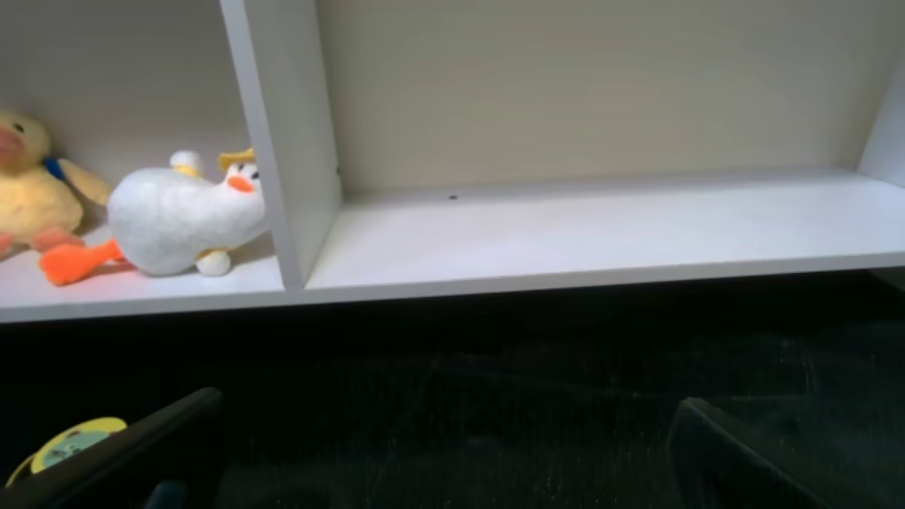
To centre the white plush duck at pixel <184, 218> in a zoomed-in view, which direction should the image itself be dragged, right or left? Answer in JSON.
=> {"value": "right"}
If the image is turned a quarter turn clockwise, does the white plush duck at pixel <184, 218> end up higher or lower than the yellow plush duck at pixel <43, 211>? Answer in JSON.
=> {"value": "lower"}
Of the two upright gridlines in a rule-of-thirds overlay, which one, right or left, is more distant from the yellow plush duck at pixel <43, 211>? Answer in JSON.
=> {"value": "right"}
